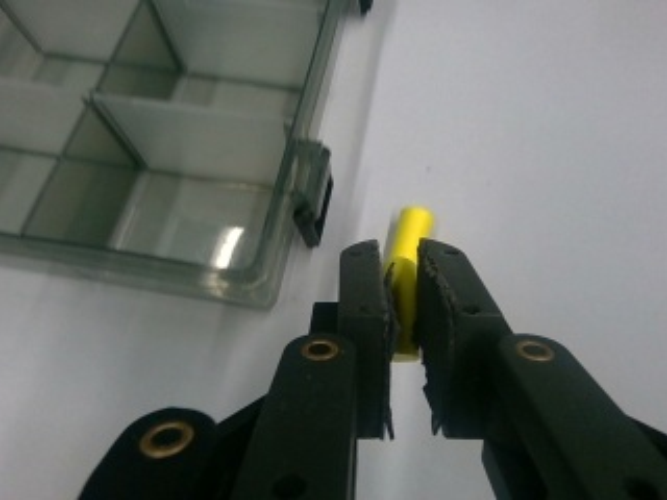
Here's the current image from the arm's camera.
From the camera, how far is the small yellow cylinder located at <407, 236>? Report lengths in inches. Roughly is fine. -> about 6 inches
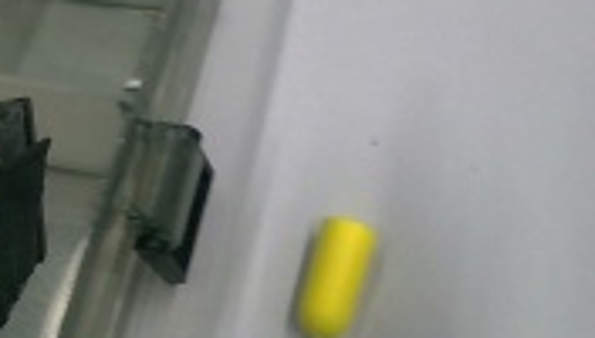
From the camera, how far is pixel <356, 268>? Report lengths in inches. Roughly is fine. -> about 6 inches
